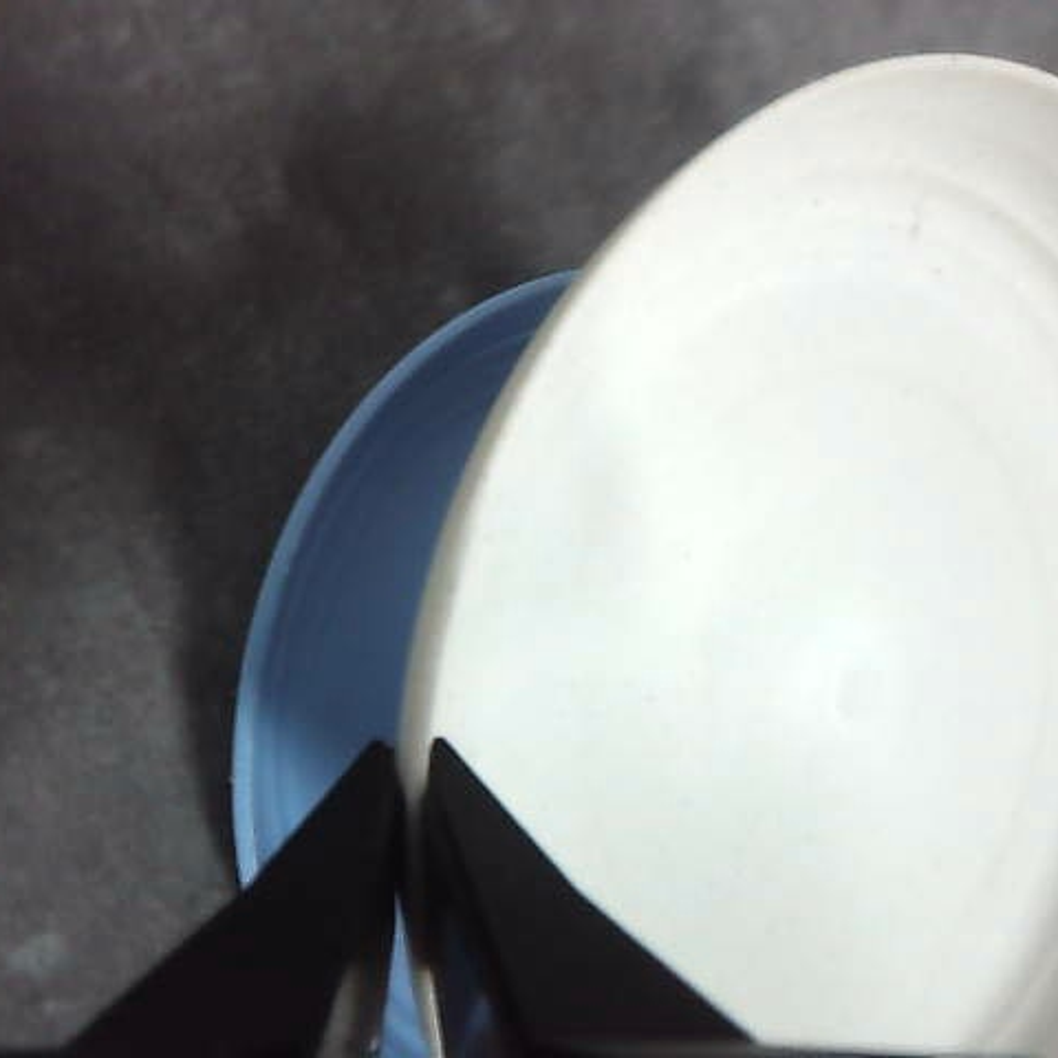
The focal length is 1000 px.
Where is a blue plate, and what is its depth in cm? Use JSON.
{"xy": [338, 605], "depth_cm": 19.3}
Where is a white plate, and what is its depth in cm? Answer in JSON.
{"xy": [759, 627], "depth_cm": 15.7}
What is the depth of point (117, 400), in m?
0.189
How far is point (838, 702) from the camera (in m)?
0.168
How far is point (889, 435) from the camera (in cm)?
17.1
